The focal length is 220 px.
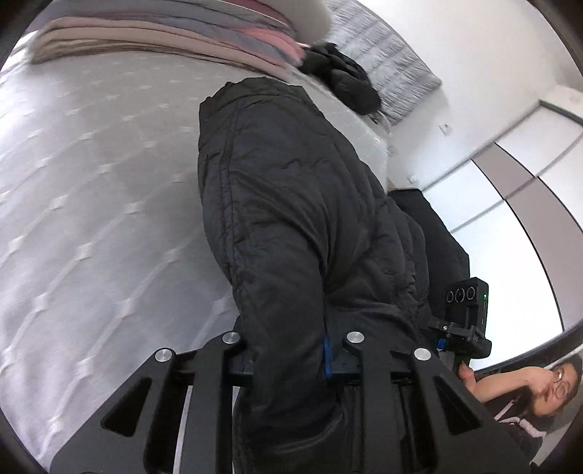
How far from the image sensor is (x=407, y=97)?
1164 mm

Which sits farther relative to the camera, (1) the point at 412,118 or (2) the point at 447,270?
(1) the point at 412,118

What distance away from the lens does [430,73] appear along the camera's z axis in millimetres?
997

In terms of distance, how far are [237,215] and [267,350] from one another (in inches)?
2.33

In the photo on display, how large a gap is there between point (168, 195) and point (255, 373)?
19.7cm

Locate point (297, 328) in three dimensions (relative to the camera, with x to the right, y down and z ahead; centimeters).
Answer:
(0.3, 3.4, 8.0)

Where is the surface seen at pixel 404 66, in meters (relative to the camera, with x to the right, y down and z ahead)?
(0.784, -1.175, 1.041)

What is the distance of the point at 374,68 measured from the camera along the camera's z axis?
1.108 meters

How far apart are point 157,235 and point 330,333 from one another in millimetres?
167

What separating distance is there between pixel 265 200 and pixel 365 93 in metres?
1.099

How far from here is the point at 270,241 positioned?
0.095 meters

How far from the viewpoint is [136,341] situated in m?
0.126

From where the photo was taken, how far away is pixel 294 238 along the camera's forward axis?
0.098 metres

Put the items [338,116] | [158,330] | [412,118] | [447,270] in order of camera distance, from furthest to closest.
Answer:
[412,118] > [338,116] > [447,270] > [158,330]

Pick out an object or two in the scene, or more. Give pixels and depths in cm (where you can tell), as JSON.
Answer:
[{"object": "black puffer jacket", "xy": [291, 204], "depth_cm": 10.2}, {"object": "person", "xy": [547, 390]}, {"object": "pale grey bed", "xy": [90, 182]}]

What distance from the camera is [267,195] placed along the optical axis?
0.102 m

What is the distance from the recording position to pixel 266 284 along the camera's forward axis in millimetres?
86

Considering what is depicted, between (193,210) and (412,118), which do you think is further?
(412,118)
